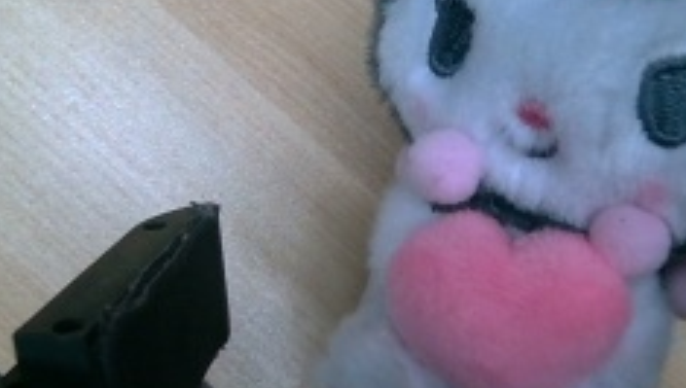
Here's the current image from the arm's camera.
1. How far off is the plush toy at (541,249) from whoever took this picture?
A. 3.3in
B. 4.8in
A
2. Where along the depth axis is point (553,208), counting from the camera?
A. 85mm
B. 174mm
A
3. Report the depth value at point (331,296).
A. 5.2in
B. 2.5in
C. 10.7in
A
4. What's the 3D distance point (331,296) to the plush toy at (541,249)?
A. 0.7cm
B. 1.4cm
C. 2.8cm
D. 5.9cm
D
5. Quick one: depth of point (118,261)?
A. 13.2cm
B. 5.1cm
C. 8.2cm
C
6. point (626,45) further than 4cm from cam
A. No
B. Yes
B
